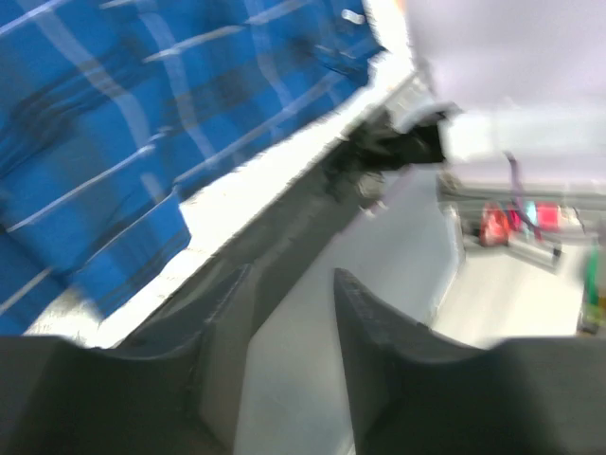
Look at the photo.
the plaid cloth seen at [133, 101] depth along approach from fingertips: 18 centimeters
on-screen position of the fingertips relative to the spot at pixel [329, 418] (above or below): Above
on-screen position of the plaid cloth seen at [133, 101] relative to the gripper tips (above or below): Above
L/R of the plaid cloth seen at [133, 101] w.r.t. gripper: Left
